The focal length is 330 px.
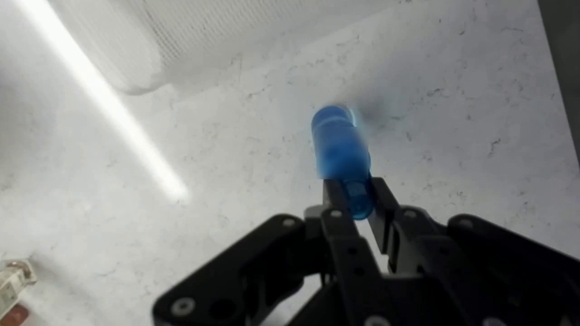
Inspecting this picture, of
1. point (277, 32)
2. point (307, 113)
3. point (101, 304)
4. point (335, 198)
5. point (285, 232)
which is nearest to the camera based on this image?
point (285, 232)

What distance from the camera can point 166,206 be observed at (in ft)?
0.945

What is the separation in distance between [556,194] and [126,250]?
0.393 metres

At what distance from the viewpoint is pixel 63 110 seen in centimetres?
25.5

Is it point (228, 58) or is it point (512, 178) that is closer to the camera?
point (228, 58)

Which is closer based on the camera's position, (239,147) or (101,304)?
(239,147)

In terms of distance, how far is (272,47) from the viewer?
245 mm

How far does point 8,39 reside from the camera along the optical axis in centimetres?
23.6

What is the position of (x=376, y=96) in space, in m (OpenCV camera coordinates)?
(0.066, -0.053, 0.262)

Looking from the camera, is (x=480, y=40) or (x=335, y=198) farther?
(x=480, y=40)

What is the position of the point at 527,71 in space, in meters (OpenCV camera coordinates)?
(0.183, -0.072, 0.260)

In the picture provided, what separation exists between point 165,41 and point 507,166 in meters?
0.296

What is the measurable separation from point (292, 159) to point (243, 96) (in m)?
0.066

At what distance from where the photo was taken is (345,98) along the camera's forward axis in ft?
0.858

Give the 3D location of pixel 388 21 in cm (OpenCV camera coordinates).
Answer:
(7.0, -10.5, 24.3)

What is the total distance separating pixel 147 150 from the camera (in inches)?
10.60

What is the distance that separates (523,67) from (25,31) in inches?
14.54

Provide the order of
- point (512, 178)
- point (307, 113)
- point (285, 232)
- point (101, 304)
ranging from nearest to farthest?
point (285, 232), point (307, 113), point (512, 178), point (101, 304)

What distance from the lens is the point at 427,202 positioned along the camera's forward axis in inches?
11.73

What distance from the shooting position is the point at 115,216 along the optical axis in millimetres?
289

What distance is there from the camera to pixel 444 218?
0.304 meters

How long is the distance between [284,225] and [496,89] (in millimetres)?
236

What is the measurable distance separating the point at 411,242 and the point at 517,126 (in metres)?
0.232
